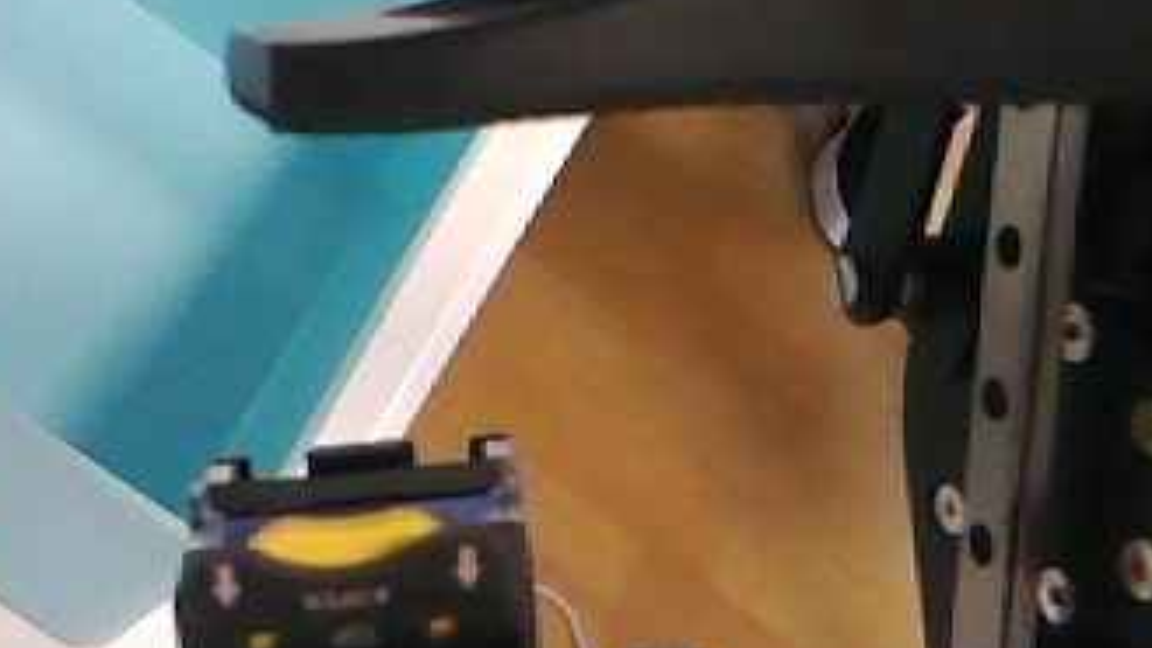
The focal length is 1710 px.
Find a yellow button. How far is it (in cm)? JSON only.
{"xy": [344, 537], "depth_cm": 13.7}
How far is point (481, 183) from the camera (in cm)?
64.7
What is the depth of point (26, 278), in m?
0.546
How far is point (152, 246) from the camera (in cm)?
57.3
